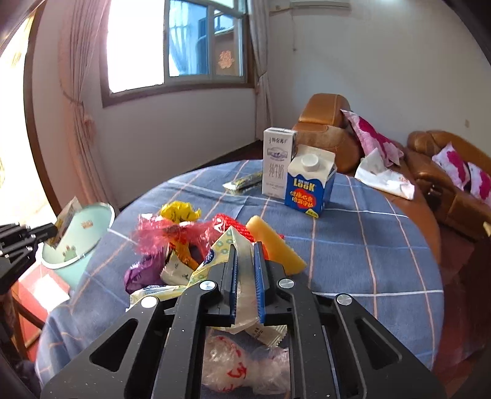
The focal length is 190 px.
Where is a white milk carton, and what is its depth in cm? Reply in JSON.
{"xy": [276, 162], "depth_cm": 34.3}
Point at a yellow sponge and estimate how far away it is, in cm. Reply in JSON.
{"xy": [276, 245], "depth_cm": 20.7}
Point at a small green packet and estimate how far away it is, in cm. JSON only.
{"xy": [242, 182], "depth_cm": 40.0}
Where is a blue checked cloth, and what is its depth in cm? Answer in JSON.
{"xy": [368, 245], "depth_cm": 24.5}
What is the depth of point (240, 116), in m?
2.15
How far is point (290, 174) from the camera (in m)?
0.32
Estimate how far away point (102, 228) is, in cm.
41.3
